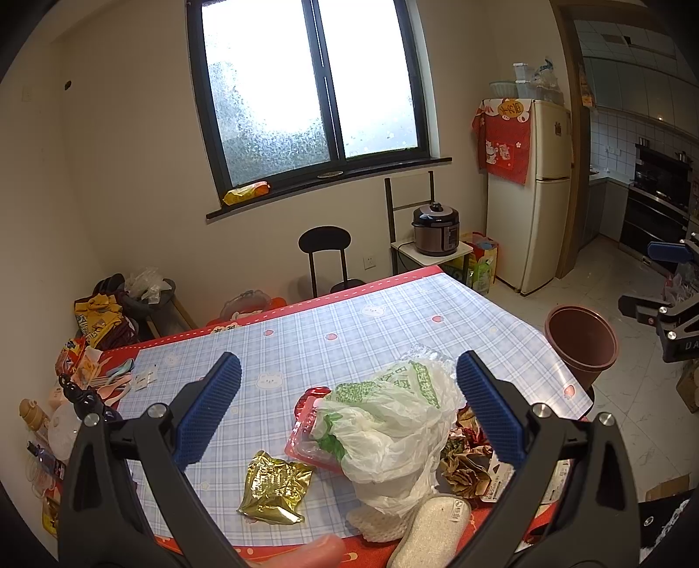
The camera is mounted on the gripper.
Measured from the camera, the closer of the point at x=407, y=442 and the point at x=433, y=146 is the point at x=407, y=442.
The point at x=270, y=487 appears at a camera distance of 33 cm.
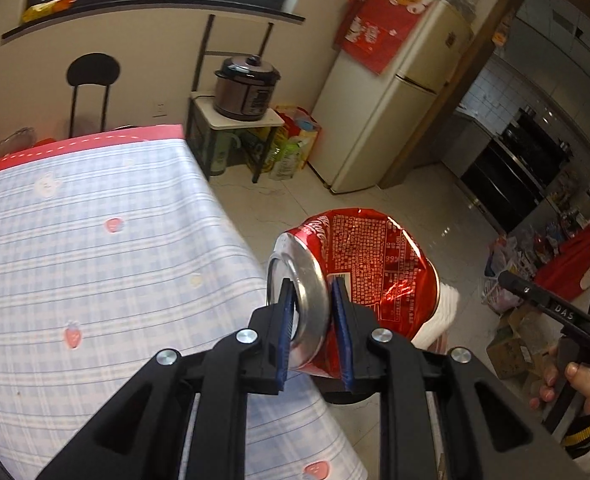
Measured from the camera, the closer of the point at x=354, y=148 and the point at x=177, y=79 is the point at x=177, y=79.
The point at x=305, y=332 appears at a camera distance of 10 cm.
